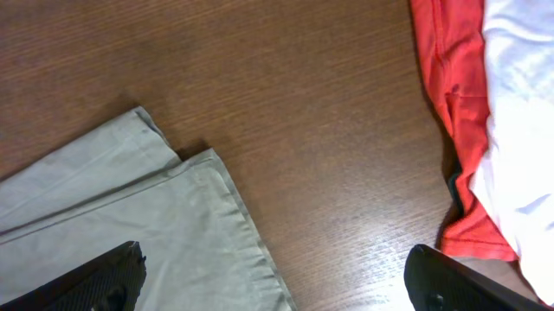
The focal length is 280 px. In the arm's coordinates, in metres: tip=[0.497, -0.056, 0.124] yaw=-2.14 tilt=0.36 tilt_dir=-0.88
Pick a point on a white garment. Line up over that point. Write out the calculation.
White garment: at (512, 182)
Where the gripper would land: (255, 184)
Offset right in the picture ≈ 0.209 m
Offset up in the picture ≈ 0.002 m
Picture right, in the arm's axes = (cos(yaw), sin(yaw)) = (cos(-2.14), sin(-2.14)) = (-0.539, -0.842)
Picture up, in the arm's axes = (-sin(yaw), cos(yaw)) = (0.842, -0.539)
Move = offset right × picture right + offset up × picture up = 0.209 × (-0.539, -0.842) + 0.002 × (0.842, -0.539) = (-0.111, -0.177) m
New position = tip + move = (0.497, -0.056) + (-0.111, -0.177) = (0.386, -0.233) m
Distance to move = √((-0.111)² + (-0.177)²) = 0.209 m
Already lined up (within 0.02 m)? 0.209 ≥ 0.02, so no
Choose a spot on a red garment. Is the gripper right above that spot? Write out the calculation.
Red garment: at (447, 18)
Where the gripper would land: (255, 184)
Offset right in the picture ≈ 0.150 m
Offset up in the picture ≈ 0.133 m
Picture right, in the arm's axes = (cos(yaw), sin(yaw)) = (cos(-2.14), sin(-2.14)) = (-0.539, -0.842)
Picture up, in the arm's axes = (-sin(yaw), cos(yaw)) = (0.842, -0.539)
Move = offset right × picture right + offset up × picture up = 0.150 × (-0.539, -0.842) + 0.133 × (0.842, -0.539) = (0.031, -0.198) m
New position = tip + move = (0.497, -0.056) + (0.031, -0.198) = (0.528, -0.254) m
Distance to move = √(0.031² + (-0.198)²) = 0.200 m
Lined up (within 0.02 m)? 0.200 ≥ 0.02, so no
